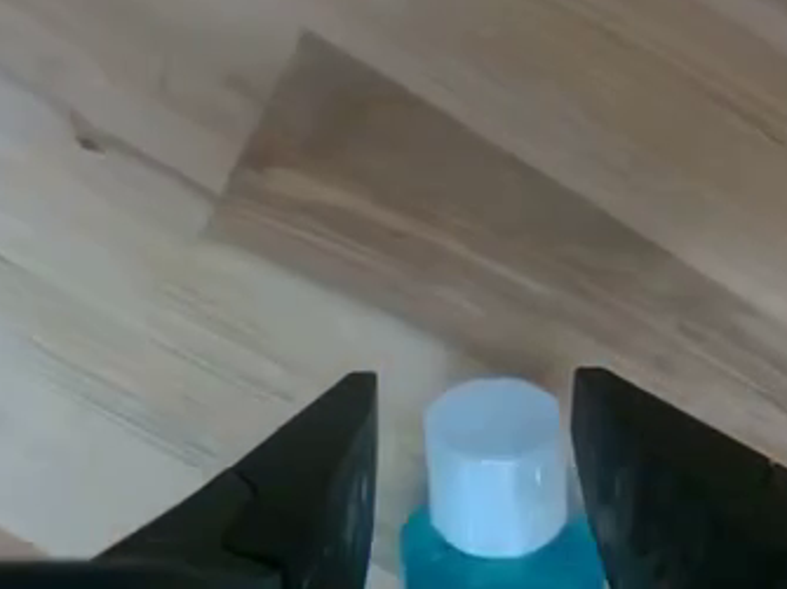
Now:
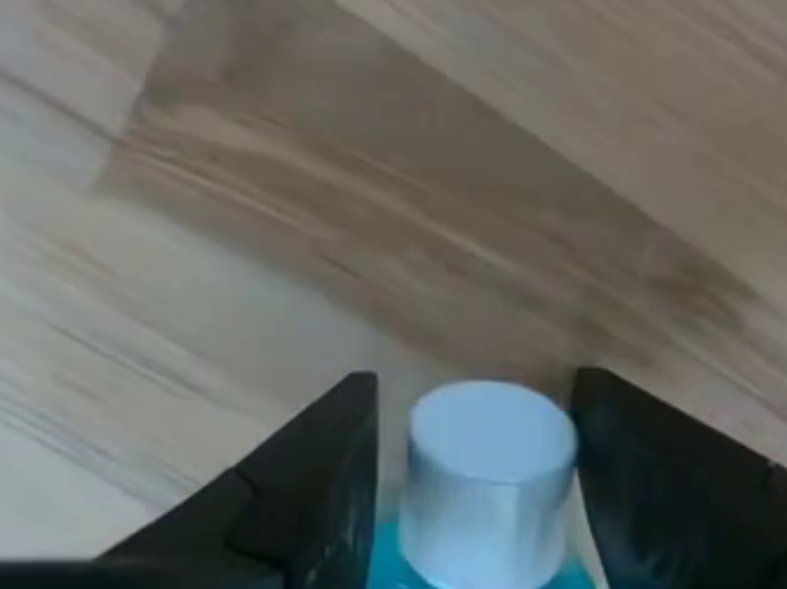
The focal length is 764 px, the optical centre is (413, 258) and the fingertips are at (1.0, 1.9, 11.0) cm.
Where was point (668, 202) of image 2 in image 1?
[675, 235]
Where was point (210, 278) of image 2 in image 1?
[300, 307]
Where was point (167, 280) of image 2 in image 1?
[262, 309]
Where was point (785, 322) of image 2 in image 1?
[780, 331]
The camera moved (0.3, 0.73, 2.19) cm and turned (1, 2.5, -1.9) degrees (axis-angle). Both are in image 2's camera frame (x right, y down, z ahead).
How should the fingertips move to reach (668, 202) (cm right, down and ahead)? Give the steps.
In image 1: (675, 235)
Lens distortion: small
Corrected for the turn = (675, 235) rotated by (-1, -2.5, 1.9) degrees = (639, 257)
Disparity in y = 257 - 202 = 55 px
Pixels from centre = 257 - 258 = -1 px
Depth = (focal length * move down - pixels from centre * move ahead) / disparity = (764 * 0.73 - (-1) * 2.19) / 55 = (557.72 - (-2.19)) / 55 = 559.91 / 55 = 10.2 cm
Right of the camera = (x - centre x) * depth / focal length = (668 - 413) * 10.2 / 764 = 3.4 cm
Down from the camera = (y - centre y) * depth / focal length = (202 - 258) * 10.2 / 764 = -0.7 cm
From the fingertips = (right, down, depth) - fingertips = (3.4, -0.7, 10.2) - (1.0, 1.9, 11.0) = (2.4, -2.6, -0.8) cm
Between the fingers? no
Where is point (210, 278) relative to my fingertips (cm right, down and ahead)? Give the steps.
In image 1: (300, 307)
Lens distortion: small
Corrected for the turn = (300, 307) rotated by (-1, -2.5, 1.9) degrees = (264, 316)
Disparity in x = 264 - 210 = 54 px
Pixels from centre = 264 - 413 = -149 px
Depth = (focal length * move right - pixels from centre * move ahead) / disparity = (764 * 0.3 - (-149) * 2.19) / 54 = (229.2 - (-326.31)) / 54 = 555.51 / 54 = 10.3 cm
Right of the camera = (x - centre x) * depth / focal length = (210 - 413) * 10.3 / 764 = -2.7 cm
Down from the camera = (y - centre y) * depth / focal length = (278 - 258) * 10.3 / 764 = 0.3 cm
From the fingertips = (right, down, depth) - fingertips = (-2.7, 0.3, 10.3) - (1.0, 1.9, 11.0) = (-3.7, -1.6, -0.7) cm
Between the fingers? maybe
